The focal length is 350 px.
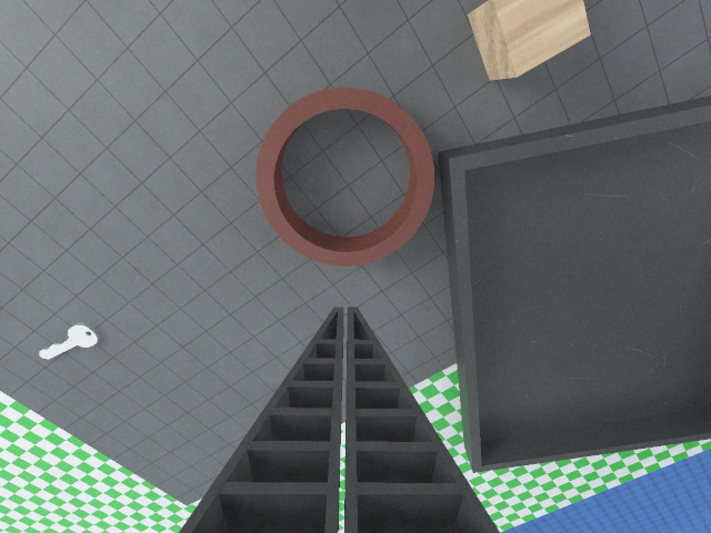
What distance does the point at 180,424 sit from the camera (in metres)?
0.295

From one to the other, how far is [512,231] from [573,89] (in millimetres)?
83

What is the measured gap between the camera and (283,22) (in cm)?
17.3

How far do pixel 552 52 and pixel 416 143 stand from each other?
6.8cm

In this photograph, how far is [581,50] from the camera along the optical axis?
181mm

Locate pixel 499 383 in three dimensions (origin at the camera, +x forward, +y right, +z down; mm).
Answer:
(278, 115, 94)

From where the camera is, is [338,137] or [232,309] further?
[232,309]

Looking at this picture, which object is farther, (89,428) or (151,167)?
(89,428)

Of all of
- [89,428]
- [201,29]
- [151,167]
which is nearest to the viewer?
[201,29]

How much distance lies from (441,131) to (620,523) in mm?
2336

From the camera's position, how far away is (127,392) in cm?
27.8

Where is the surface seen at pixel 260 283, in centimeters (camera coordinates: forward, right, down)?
(23.7, -6.5, 1.2)

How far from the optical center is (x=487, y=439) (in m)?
0.307

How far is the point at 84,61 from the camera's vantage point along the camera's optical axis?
17.9cm

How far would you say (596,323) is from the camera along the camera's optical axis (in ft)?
0.834

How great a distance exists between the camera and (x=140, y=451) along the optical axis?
309 mm

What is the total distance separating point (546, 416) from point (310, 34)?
329 millimetres

